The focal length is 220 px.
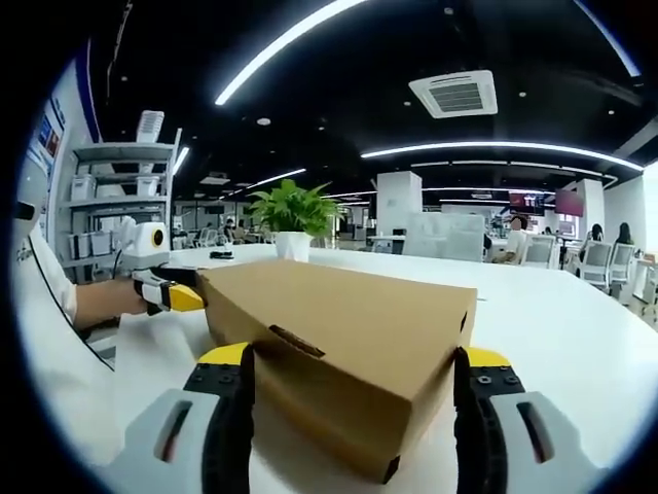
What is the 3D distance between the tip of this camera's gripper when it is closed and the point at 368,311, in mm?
18

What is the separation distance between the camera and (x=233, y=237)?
530.0cm

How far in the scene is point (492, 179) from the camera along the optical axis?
4.780 m

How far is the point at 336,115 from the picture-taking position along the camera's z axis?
2.831m

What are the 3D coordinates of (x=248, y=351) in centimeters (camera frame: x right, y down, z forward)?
(-5.3, 5.5, 10.1)

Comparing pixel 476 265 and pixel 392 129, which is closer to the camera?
pixel 476 265

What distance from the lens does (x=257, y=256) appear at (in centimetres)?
96.5

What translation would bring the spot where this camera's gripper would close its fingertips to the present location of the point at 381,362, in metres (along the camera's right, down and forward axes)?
(0.004, -0.009, -0.048)

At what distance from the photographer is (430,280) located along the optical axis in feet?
1.918

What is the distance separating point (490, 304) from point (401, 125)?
3.389m

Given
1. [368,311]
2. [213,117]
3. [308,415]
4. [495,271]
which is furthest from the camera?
[213,117]

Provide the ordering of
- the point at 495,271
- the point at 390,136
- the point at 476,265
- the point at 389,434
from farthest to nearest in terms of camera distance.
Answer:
the point at 390,136, the point at 476,265, the point at 495,271, the point at 389,434

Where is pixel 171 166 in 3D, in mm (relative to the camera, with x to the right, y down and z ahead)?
(-1739, -841, 1503)

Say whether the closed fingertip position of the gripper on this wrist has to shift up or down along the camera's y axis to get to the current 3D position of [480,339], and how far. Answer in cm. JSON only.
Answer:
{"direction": "down", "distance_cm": 6.8}

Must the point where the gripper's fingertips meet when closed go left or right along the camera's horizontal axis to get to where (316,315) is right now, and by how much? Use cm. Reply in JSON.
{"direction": "left", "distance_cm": 2.9}

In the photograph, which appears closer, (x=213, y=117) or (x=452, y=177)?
(x=213, y=117)

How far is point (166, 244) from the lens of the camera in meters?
0.239

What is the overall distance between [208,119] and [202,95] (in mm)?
672

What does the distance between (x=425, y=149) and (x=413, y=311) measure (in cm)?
472.5

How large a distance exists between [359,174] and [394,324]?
566.2 centimetres

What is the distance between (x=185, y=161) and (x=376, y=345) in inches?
216.13

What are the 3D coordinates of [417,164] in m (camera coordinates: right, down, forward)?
(1.744, -2.090, 4.744)

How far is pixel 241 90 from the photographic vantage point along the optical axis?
6.458ft

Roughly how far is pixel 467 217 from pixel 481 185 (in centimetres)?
535.9

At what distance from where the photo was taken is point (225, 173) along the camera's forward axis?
4882mm

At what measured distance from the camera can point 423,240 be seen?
112.7 centimetres

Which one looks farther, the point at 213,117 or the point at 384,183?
the point at 384,183
